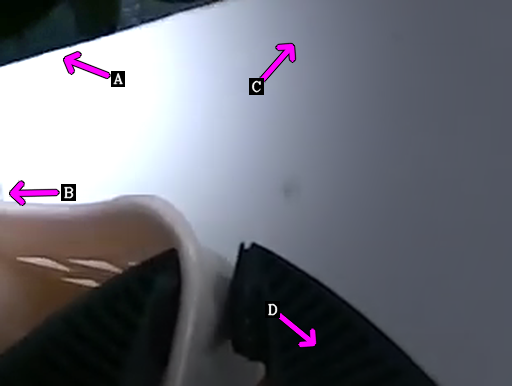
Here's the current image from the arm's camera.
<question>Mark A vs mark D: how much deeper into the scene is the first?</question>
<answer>The gap is 385 mm.</answer>
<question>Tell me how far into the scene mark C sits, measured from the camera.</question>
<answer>Roughly 494 mm.</answer>
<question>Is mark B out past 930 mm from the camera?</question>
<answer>no</answer>
